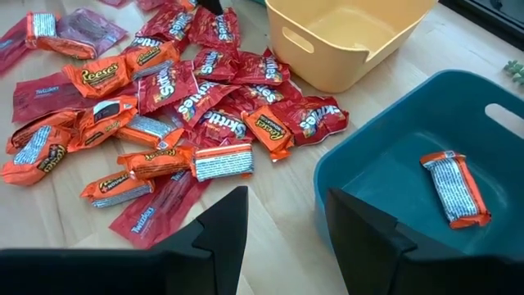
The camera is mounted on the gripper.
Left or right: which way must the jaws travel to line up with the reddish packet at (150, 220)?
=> Left, no doubt.
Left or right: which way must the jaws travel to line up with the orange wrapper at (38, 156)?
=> Left, no doubt.
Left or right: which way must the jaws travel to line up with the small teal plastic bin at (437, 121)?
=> Right, no doubt.
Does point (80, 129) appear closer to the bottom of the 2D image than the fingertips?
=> No.
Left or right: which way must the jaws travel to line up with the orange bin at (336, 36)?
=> Right, no doubt.
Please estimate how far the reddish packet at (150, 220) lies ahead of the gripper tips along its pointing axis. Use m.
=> Something like 0.103 m.
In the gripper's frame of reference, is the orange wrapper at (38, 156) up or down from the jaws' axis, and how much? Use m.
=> Move the gripper 0.042 m down.
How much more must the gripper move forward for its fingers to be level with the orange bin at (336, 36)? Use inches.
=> The orange bin at (336, 36): 12.8 in.
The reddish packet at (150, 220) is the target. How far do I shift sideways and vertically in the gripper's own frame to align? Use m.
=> Shift 0.112 m left and 0.087 m down.
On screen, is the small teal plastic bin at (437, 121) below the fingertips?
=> No.
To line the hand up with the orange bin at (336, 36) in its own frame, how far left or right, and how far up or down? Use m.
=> Go 0.095 m right and 0.074 m up.
